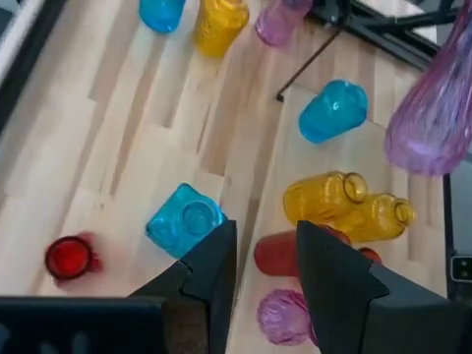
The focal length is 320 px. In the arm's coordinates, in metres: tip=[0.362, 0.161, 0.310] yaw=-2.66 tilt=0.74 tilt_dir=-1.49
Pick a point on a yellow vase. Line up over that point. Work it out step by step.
Yellow vase: at (212, 43)
Going straight down, the gripper lands at: (165, 271)
Error right in the image ≈ 0.043 m
Error up in the image ≈ 0.330 m
Image right, in the arm's axes = (cos(yaw), sin(yaw)) = (cos(-2.66), sin(-2.66)) = (-0.886, -0.463)
Image up, in the arm's axes = (-sin(yaw), cos(yaw)) = (0.463, -0.886)
Move = error right × image right + error up × image up = 0.043 × (-0.886, -0.463) + 0.330 × (0.463, -0.886) = (0.115, -0.312) m
Goal = tip + move = (0.362, 0.161) + (0.115, -0.312) = (0.477, -0.151) m
Distance to move = √(0.115² + (-0.312)²) = 0.333 m
Lined up before the move (within 0.02 m)? 0.333 ≥ 0.02, so no
